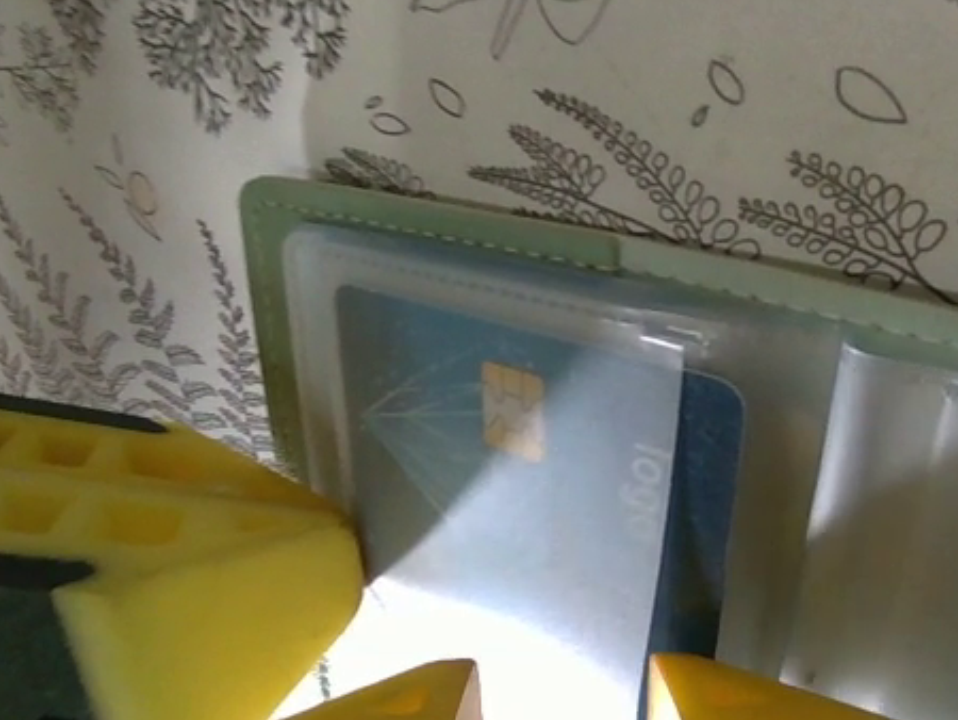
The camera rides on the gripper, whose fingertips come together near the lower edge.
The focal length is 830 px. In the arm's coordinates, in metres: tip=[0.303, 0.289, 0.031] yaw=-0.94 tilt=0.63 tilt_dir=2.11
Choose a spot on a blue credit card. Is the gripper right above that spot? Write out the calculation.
Blue credit card: at (509, 486)
Going straight down, the gripper lands at: (609, 649)
Offset right in the image ≈ -0.014 m
Offset up in the image ≈ 0.019 m
Image right, in the arm's axes = (cos(yaw), sin(yaw)) = (cos(-0.94), sin(-0.94)) = (0.590, -0.808)
Image up, in the arm's axes = (-sin(yaw), cos(yaw)) = (0.808, 0.590)
Move = offset right * image right + offset up * image up = -0.014 * (0.590, -0.808) + 0.019 * (0.808, 0.590) = (0.007, 0.023) m
Goal = tip + move = (0.303, 0.289) + (0.007, 0.023) = (0.310, 0.312) m
Length of the move = sqrt(0.007^2 + 0.023^2) = 0.024 m
Lined up (within 0.02 m)? 0.024 >= 0.02, so no
